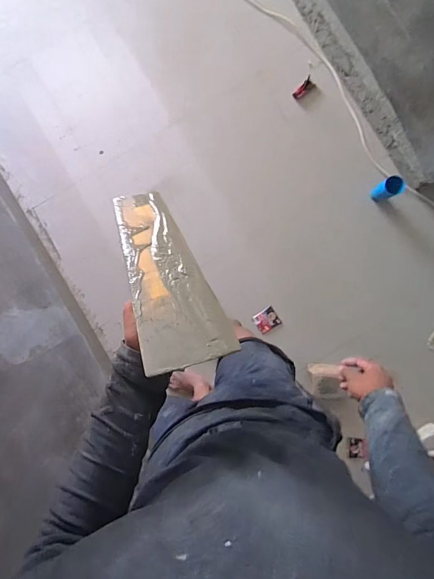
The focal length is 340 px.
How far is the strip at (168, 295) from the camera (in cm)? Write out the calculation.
Endpoints: (156, 192), (191, 366)
Physical size ≈ 24.0 cm
Size in pixels = √((191 − 156)² + (366 − 192)²) = 177 px
Distance = focal length × physical size / size in pixels = 340 × 24.0 / 177 = 46.1 cm
